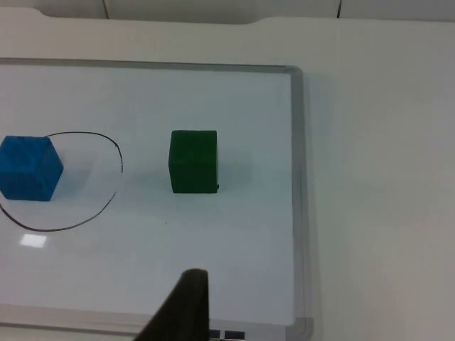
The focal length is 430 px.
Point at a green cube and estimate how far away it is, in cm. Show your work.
Location: (193, 160)
Edge pixels: (193, 130), (193, 193)
Span in pixels = 193 - 130 = 63 px
Real span: about 6.8 cm
Distance from the camera = focal length * real span / span in pixels = 430 * 6.8 / 63 = 46.4 cm
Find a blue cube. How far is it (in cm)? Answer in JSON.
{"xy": [28, 168], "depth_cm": 43.3}
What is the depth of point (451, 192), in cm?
46.4
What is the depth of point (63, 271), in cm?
41.6
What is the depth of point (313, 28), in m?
0.672
